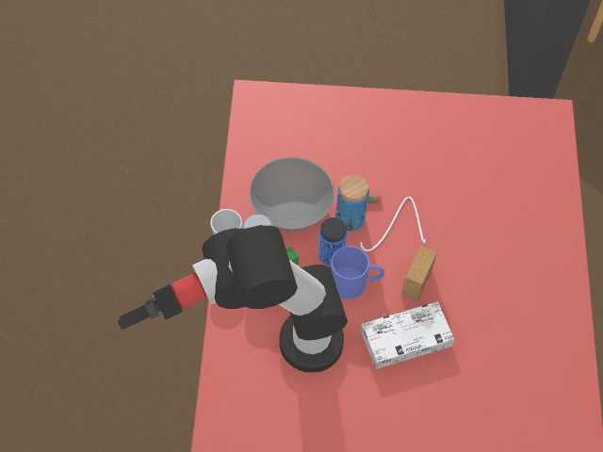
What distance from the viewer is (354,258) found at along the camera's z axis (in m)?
2.256

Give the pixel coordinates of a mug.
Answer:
(352, 271)

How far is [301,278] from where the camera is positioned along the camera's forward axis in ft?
6.223

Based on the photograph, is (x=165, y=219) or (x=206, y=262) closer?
(x=206, y=262)

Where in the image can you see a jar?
[352, 201]

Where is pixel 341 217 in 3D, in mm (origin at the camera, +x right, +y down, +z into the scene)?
(89, -18, 2305)

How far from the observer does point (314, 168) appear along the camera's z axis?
236.8cm

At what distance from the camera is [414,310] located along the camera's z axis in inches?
86.89

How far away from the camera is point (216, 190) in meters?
3.279

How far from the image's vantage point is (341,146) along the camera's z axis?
2.464 metres

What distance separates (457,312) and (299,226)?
401mm

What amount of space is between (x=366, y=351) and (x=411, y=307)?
147 mm

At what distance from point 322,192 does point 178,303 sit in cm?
61.2

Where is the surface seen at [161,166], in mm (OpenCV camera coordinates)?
(-451, -193, 3322)

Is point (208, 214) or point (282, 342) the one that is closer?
point (282, 342)

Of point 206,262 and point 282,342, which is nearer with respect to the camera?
point 206,262

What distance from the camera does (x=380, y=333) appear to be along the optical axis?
2.177 metres

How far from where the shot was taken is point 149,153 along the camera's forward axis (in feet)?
10.980

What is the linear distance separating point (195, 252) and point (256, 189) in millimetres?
858
